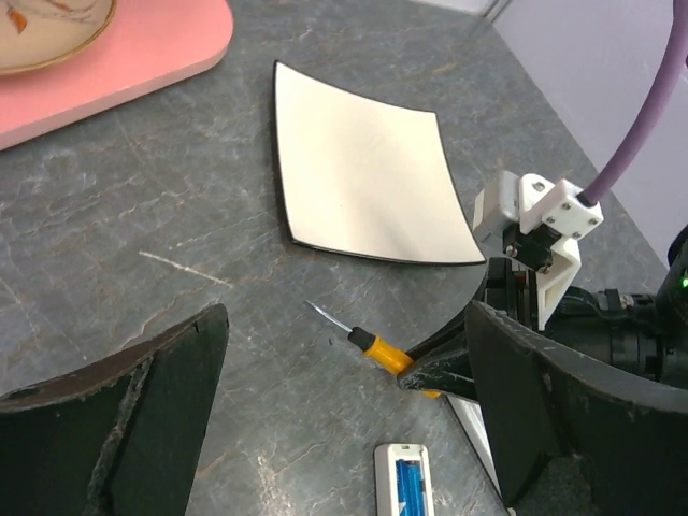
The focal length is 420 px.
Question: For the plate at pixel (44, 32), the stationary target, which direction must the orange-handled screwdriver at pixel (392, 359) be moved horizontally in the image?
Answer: Left.

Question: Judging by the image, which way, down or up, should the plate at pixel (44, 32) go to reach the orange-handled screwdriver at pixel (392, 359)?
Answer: Down.

